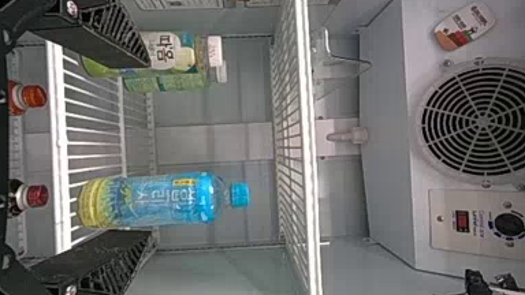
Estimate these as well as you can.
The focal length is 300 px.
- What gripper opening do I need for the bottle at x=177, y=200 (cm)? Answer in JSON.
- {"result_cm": 6.1}
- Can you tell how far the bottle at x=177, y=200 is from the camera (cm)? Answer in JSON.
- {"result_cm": 35.9}
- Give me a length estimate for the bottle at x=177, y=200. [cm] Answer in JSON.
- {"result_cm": 20.8}
